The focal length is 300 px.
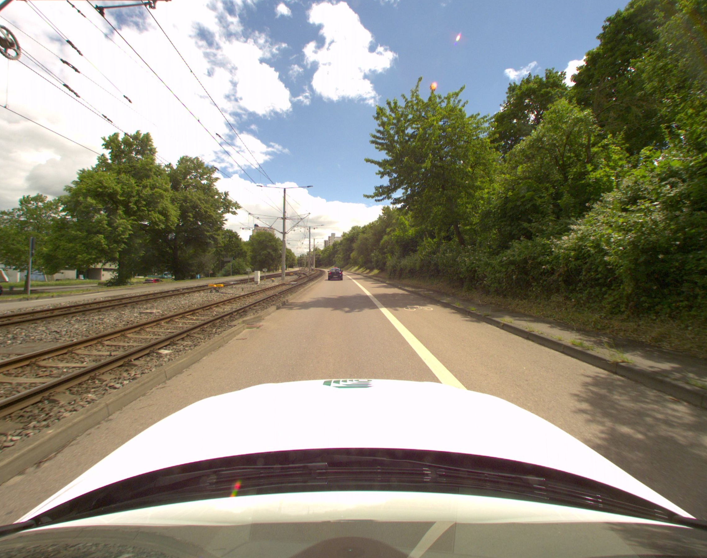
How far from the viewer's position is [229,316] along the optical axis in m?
9.38

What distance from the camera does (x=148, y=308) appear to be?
1068 cm

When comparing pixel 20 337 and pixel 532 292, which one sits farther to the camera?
pixel 532 292

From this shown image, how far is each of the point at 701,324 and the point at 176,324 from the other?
36.5 ft

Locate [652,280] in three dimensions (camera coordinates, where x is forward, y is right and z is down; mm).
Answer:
(5973, 5706, 12)

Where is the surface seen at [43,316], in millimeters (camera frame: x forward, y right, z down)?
(9124, -9652, 1154)

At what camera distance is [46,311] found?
31.6 feet

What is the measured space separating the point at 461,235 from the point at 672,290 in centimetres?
1131

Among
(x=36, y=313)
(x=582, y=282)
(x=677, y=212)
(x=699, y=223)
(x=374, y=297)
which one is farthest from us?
(x=374, y=297)

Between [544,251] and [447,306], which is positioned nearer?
[544,251]

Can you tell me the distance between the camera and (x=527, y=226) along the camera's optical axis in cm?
994

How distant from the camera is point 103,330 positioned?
7.22 metres

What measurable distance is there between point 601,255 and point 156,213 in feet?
92.6

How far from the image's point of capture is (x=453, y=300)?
1190 centimetres

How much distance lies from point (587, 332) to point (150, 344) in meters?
8.55

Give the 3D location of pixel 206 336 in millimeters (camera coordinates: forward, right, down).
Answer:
(6793, -3336, 1275)

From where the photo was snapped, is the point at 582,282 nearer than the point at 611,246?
No

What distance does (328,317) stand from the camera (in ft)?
30.0

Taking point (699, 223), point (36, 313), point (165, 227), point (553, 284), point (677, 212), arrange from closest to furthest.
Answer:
1. point (699, 223)
2. point (677, 212)
3. point (553, 284)
4. point (36, 313)
5. point (165, 227)

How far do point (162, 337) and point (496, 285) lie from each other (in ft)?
35.4

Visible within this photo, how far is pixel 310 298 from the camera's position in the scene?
14619mm

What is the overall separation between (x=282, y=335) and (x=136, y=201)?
23551 millimetres

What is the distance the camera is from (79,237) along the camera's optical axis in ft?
66.0
